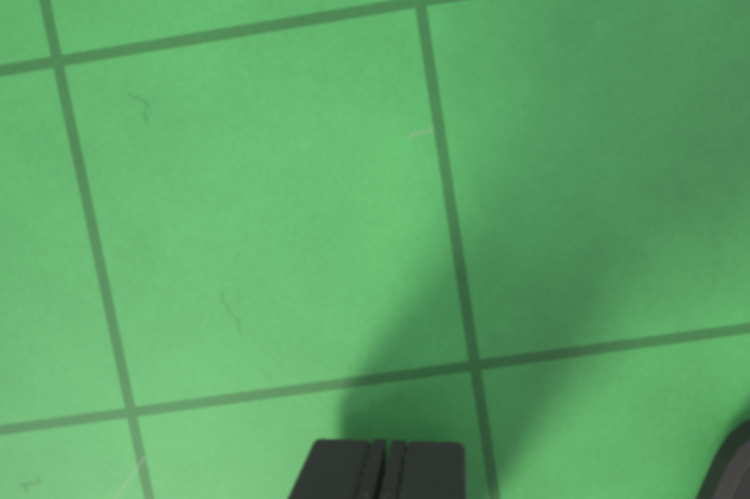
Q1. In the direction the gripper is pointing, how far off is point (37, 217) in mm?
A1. 6mm.

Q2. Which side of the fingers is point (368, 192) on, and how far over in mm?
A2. 3mm to the left.

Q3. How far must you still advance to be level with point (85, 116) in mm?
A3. 6mm.

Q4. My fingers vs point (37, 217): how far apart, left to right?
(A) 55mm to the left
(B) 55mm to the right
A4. A

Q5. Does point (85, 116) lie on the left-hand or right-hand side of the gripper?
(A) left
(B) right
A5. A

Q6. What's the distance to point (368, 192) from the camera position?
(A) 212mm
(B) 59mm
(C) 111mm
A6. C

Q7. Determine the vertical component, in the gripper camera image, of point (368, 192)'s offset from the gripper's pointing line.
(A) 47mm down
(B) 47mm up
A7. B

